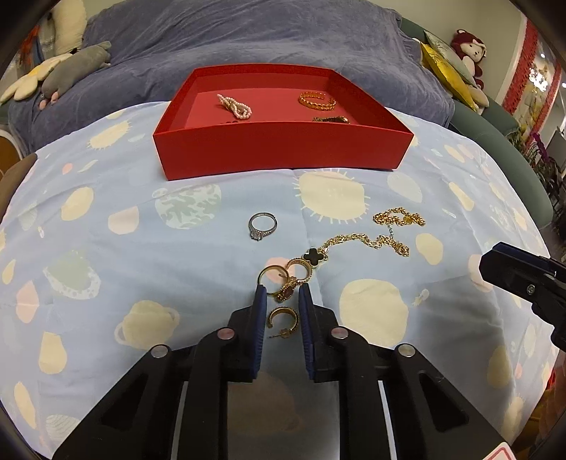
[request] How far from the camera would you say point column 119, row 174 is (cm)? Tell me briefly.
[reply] Depth: 17 cm.
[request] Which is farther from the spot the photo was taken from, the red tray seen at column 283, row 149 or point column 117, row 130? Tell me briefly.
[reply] Point column 117, row 130 is the more distant one.
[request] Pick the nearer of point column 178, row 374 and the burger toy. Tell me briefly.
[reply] I'd need a view that shows the burger toy, and this one doesn't.
